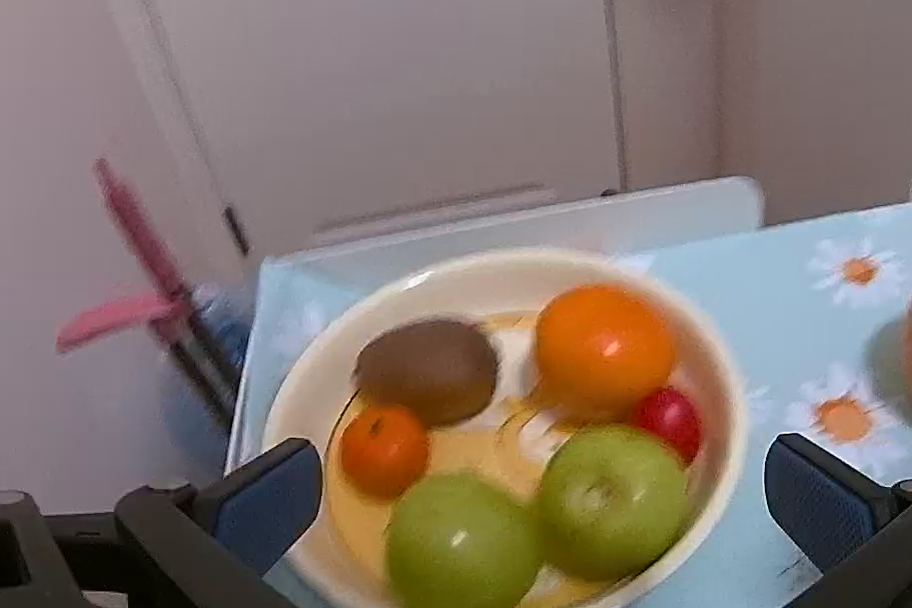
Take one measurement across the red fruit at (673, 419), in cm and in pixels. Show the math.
Real size: about 2.8 cm
Opposite edges: (644, 399), (702, 440)
Size in pixels = sqrt((702 - 644)^2 + (440 - 399)^2) = 71 px
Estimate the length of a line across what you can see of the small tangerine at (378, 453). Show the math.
Real size: about 4.0 cm
Opposite edges: (348, 484), (415, 416)
Size in pixels = sqrt((415 - 348)^2 + (484 - 416)^2) = 95 px
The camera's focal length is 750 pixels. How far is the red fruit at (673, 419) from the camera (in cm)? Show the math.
Depth = focal length * real size / size in pixels = 750 * 2.8 / 71 = 29.6 cm
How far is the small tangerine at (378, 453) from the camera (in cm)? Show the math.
Depth = focal length * real size / size in pixels = 750 * 4.0 / 95 = 31.6 cm
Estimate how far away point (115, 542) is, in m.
0.083
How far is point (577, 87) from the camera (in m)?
1.295
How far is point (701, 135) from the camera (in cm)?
140.2
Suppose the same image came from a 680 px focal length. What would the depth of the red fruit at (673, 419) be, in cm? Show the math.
Depth = focal length * real size / size in pixels = 680 * 2.8 / 71 = 26.8 cm
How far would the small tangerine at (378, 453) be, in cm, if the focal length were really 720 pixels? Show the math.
Depth = focal length * real size / size in pixels = 720 * 4.0 / 95 = 30.3 cm
